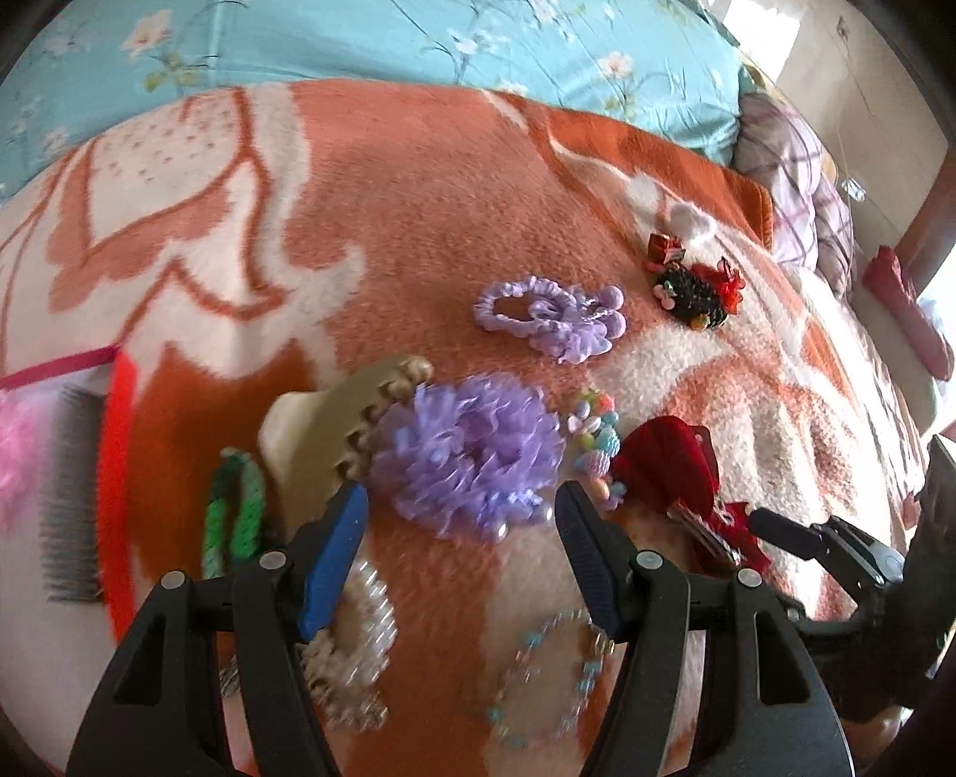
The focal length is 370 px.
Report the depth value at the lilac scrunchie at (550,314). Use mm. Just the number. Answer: 210
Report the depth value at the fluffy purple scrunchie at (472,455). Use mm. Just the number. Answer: 149
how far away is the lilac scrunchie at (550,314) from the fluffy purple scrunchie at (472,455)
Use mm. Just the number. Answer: 105
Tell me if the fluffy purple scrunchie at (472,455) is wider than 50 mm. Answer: yes
